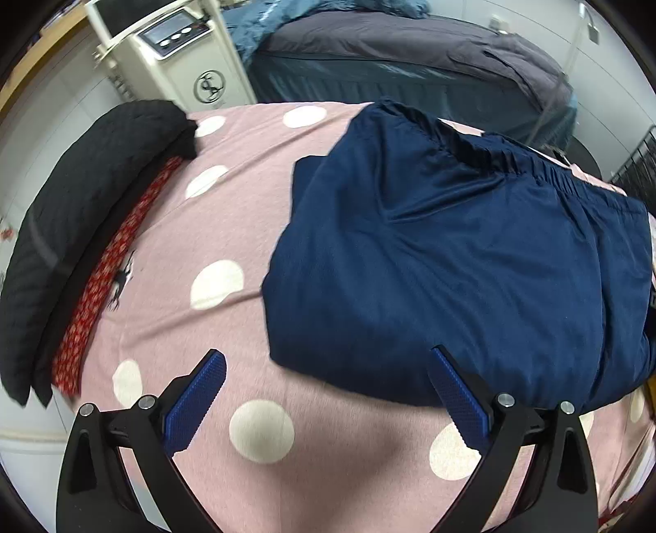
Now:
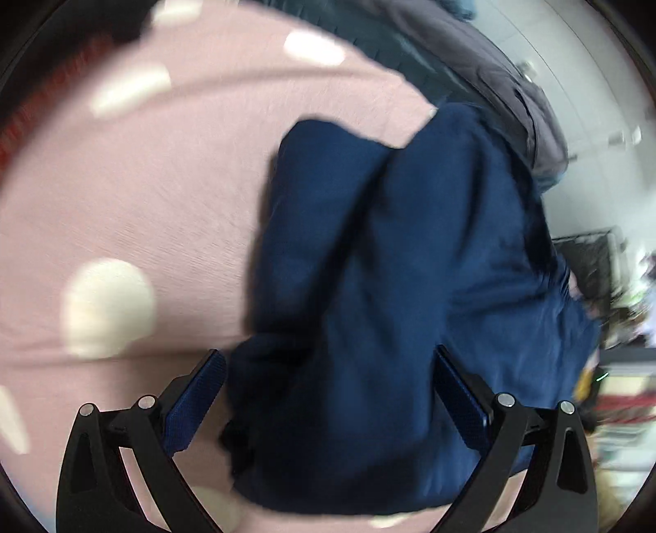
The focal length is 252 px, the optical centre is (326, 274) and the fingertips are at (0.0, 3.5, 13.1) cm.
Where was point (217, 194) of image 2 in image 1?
[269, 216]
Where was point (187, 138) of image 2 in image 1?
[245, 195]
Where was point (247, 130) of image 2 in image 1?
[278, 180]
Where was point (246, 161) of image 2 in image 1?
[281, 197]
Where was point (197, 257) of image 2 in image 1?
[264, 248]
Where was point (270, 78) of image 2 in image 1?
[283, 146]
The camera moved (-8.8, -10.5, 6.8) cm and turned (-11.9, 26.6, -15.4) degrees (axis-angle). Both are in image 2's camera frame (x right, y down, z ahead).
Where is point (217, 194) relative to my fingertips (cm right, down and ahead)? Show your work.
Match in image 1: (269, 216)
Lens distortion: noticeable, but triangulation still works here
Corrected for the turn = (269, 216) rotated by (11.9, -26.6, 15.4) degrees = (142, 96)
Disparity in y = 96 − 194 = -98 px
Pixels from centre = 96 − 274 = -178 px
Depth = (focal length × move down − pixels from centre × move ahead) ÷ disparity = (252 × (-10.5) − (-178) × 6.8) ÷ (-98) = (-2646 − (-1210.4)) ÷ (-98) = -1435.6 ÷ (-98) = 14.6 cm
Right of the camera ≈ -7.1 cm
Down from the camera ≈ -5.3 cm
Offset = (right, down, depth) − fingertips = (-7.1, -5.3, 14.6) − (0.0, 3.5, 13.1) = (-7.1, -8.8, 1.5) cm
If I closed now, would that point be between the fingertips? no
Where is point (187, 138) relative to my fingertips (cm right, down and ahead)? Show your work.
Match in image 1: (245, 195)
Lens distortion: too large to triangulate
Depth by eye ≈ 13.8 cm
Right of the camera ≈ -9.8 cm
Down from the camera ≈ -9.6 cm
Offset = (right, down, depth) − fingertips = (-9.8, -9.6, 13.8) − (0.0, 3.5, 13.1) = (-9.8, -13.1, 0.7) cm
If I closed now, would that point be between the fingertips? no
